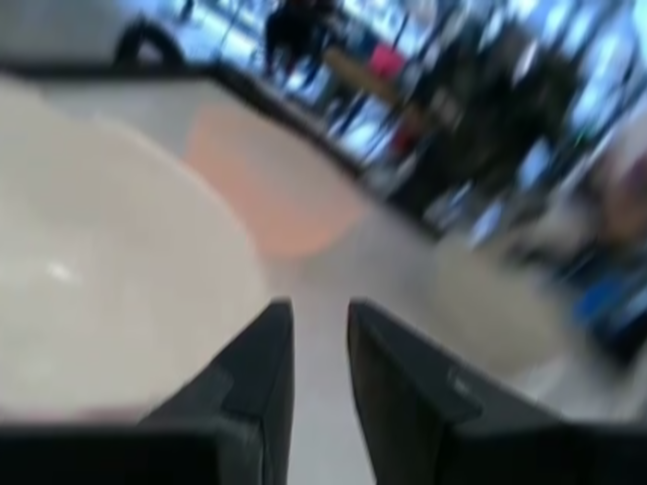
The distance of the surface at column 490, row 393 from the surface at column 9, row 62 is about 48.5 centimeters.
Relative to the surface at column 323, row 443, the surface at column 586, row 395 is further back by 30.2 centimeters.
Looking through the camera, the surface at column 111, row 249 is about 23.8 centimeters away.
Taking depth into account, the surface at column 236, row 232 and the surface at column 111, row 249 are 6.7 centimeters apart.
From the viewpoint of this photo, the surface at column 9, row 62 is 40.5 centimeters away.
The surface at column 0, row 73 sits 39.2 centimeters from the camera.
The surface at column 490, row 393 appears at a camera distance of 6.9 centimeters.
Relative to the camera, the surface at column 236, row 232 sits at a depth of 22.8 centimeters.
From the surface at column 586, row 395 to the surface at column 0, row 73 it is 66.1 centimeters.
